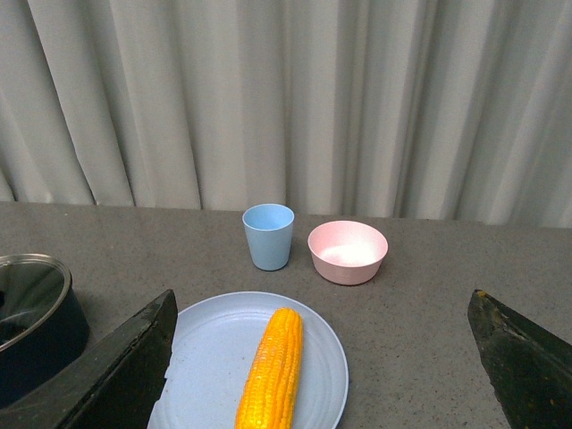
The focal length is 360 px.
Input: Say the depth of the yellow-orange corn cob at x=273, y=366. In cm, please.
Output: around 34.6 centimeters
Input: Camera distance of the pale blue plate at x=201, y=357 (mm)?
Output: around 409 millimeters
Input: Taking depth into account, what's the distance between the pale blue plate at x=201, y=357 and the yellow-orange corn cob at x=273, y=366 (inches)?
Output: around 4.2 inches
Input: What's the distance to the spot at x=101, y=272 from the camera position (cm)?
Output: around 56.0 centimeters
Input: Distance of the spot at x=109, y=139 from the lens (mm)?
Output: around 664 millimeters
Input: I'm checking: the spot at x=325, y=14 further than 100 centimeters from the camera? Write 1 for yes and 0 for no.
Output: 0
